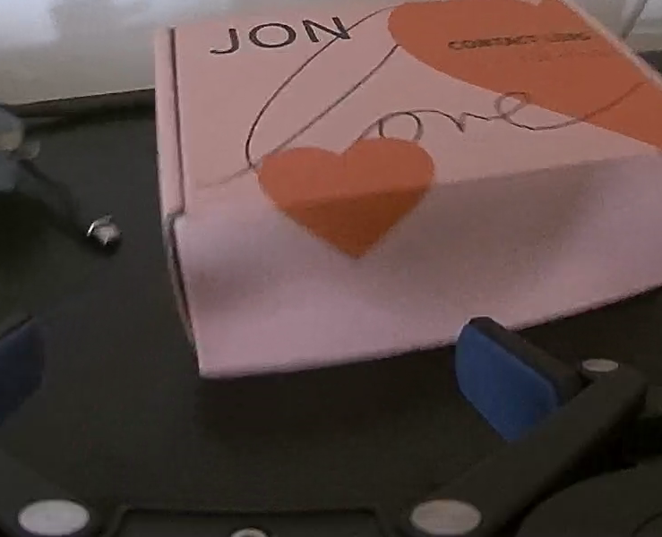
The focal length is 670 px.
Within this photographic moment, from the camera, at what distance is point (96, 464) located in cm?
17.2

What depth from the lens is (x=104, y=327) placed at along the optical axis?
0.208 m

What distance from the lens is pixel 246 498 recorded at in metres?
0.169

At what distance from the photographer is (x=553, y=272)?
199mm

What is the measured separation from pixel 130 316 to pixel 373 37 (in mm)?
126

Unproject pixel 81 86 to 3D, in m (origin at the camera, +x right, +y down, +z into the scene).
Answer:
(-0.132, -0.095, 0.328)

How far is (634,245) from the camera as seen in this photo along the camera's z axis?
202mm

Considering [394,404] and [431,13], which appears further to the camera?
[431,13]

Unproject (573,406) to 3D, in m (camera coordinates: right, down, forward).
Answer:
(0.034, 0.020, 0.089)

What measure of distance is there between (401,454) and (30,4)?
0.274 metres

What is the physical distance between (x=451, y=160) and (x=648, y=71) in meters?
0.101

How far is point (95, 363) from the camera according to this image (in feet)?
0.646

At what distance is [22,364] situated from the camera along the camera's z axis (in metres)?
0.117

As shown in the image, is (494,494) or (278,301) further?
(278,301)

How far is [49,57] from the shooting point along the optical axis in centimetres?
31.4

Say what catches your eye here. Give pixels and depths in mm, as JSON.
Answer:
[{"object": "pink box", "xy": [428, 191], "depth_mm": 169}]

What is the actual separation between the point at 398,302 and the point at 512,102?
2.76 inches
